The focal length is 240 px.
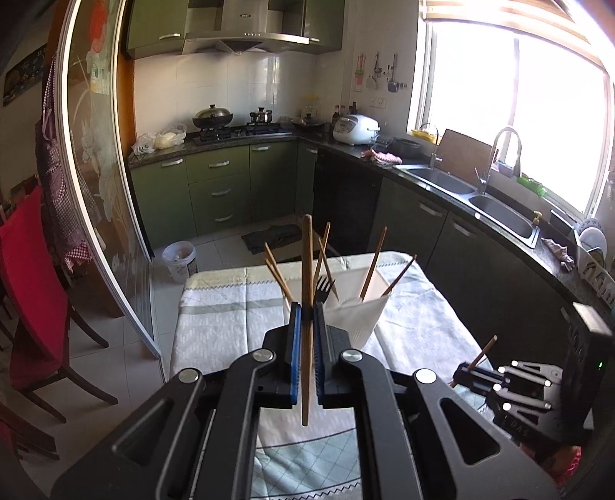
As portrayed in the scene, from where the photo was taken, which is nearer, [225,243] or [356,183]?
[356,183]

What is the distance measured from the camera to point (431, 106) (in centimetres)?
127.1

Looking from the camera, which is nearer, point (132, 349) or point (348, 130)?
point (132, 349)

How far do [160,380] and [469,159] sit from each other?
6.702ft

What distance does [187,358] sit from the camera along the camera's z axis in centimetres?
35.3

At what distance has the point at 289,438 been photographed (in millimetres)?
264

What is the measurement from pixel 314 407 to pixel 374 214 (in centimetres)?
110.5

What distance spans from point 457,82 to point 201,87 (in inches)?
77.29

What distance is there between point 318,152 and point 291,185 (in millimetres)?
480

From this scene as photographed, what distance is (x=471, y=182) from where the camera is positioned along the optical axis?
3.499 ft

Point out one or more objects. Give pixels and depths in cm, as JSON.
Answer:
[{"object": "black fork", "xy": [325, 287], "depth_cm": 32.8}, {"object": "wooden chopstick", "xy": [306, 292], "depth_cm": 12.8}]

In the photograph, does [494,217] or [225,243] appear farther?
[225,243]

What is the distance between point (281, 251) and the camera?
178.6 cm

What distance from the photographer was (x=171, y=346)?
1.049m

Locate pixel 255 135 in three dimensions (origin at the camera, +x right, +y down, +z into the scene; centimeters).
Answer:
(-37.0, -86.2, 157.8)

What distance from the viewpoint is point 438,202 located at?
0.874 m

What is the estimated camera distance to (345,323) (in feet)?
1.000

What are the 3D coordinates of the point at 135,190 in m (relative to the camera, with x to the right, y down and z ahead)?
(-1.150, -0.413, 1.258)
